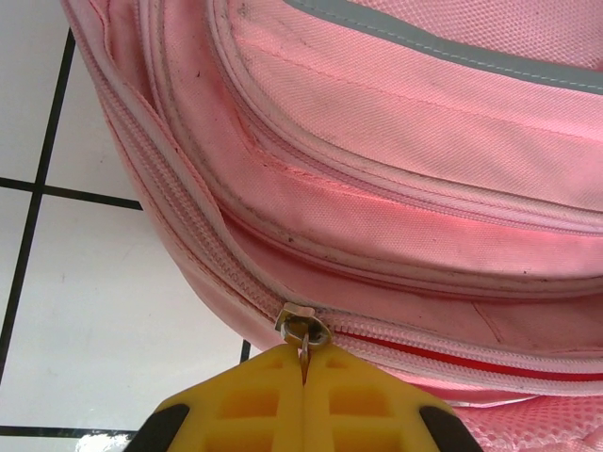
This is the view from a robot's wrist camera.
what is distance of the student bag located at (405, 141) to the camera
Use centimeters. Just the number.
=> 15.2
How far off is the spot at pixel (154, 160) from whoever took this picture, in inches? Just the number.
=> 4.2
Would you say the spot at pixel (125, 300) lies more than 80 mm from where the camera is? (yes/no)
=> yes
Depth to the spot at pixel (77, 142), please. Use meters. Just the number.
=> 0.162
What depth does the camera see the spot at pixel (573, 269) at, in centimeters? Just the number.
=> 16.9
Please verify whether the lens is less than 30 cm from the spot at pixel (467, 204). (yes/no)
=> yes
